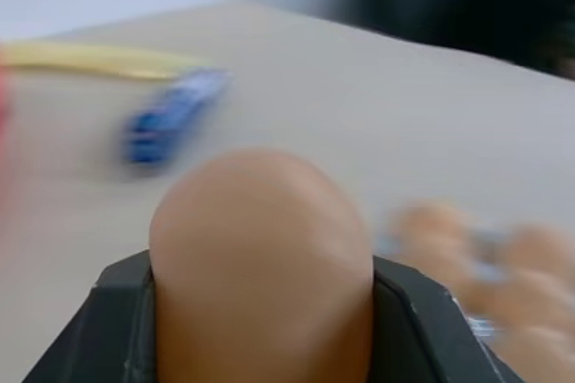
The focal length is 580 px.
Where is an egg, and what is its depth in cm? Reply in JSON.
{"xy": [260, 244], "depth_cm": 8.1}
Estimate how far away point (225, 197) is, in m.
0.09
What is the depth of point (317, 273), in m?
0.08
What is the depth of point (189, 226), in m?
0.09
